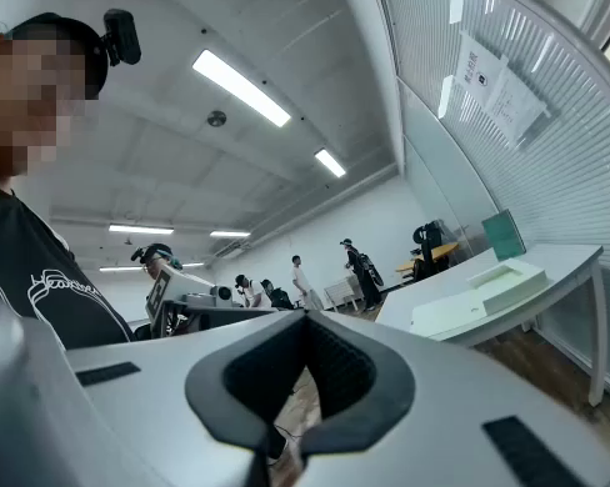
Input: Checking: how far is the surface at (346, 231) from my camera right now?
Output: 520 centimetres
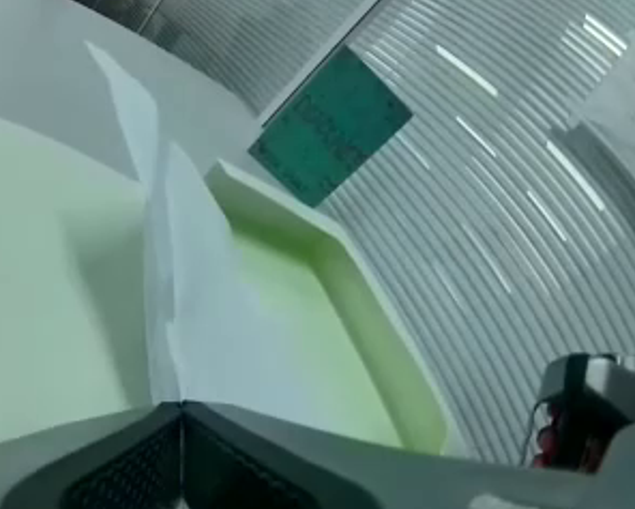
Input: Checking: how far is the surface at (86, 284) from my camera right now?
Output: 15 centimetres
